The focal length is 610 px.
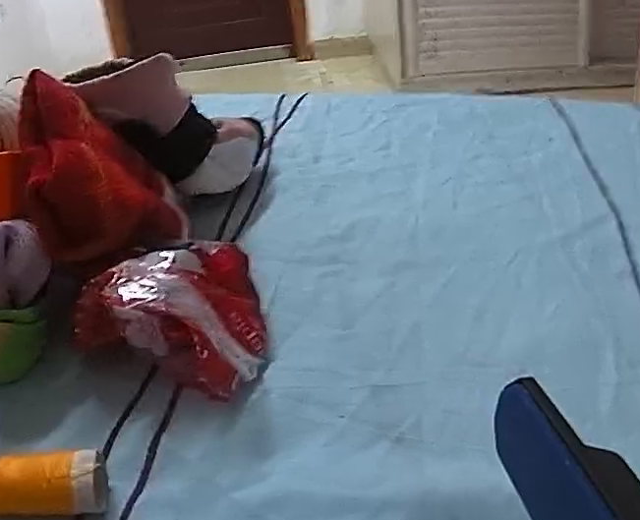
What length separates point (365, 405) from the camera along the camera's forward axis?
0.18 metres

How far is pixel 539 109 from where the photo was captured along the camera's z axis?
13.08 inches

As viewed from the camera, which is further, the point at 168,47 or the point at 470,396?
the point at 168,47

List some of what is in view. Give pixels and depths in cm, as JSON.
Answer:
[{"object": "orange roll", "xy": [40, 482], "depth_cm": 13.8}, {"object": "red plastic wrapper", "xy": [178, 315], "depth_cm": 17.2}]

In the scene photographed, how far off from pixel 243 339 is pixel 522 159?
17.9 cm

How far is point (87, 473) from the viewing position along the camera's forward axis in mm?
141

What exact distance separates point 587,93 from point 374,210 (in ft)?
7.36

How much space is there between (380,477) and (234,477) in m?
0.04

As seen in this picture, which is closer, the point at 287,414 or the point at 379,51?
the point at 287,414

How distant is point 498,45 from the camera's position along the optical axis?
211.6 centimetres

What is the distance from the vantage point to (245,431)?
0.558 feet

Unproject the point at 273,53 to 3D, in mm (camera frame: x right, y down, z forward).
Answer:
(-200, -953, 2673)

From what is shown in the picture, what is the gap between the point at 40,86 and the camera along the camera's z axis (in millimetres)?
189

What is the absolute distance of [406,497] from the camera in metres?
0.15

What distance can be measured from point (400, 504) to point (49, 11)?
9.234ft

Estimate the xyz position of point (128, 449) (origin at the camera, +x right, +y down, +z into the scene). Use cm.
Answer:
(-5.4, 5.6, 16.4)

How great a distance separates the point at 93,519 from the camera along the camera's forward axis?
0.14 metres

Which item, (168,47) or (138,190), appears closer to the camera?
(138,190)
